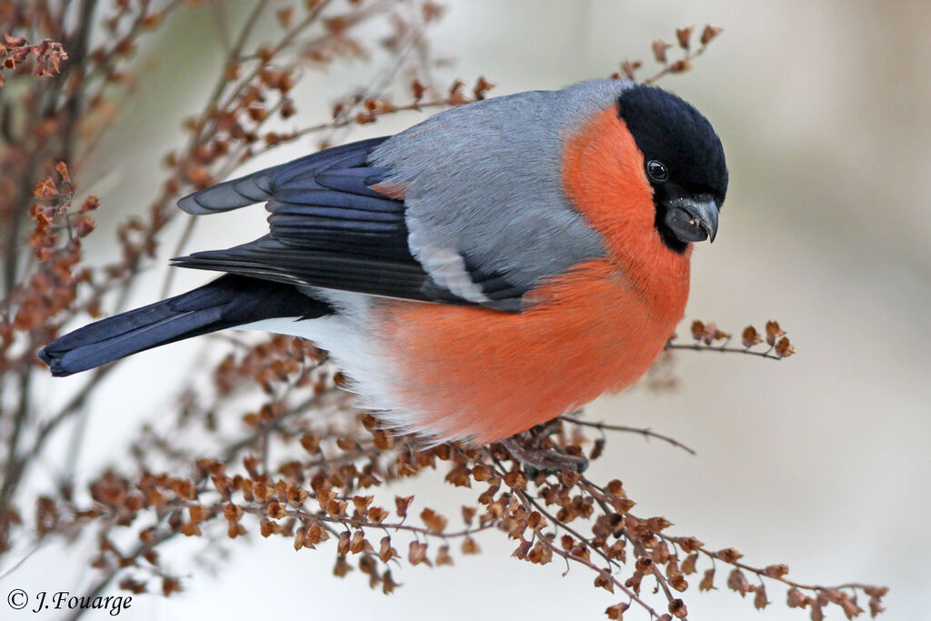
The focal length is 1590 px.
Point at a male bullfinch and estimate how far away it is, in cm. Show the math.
Location: (463, 257)
Edges: (44, 350), (724, 196)
Span in pixels = √((724 − 44)² + (350 − 196)²) = 697 px
True span ≈ 14.0 cm
Distance from the camera = focal length × true span / span in pixels = 1590 × 14.0 / 697 = 31.9 cm
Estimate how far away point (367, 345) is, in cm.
32.5
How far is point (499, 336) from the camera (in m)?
0.314
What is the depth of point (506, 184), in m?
0.321
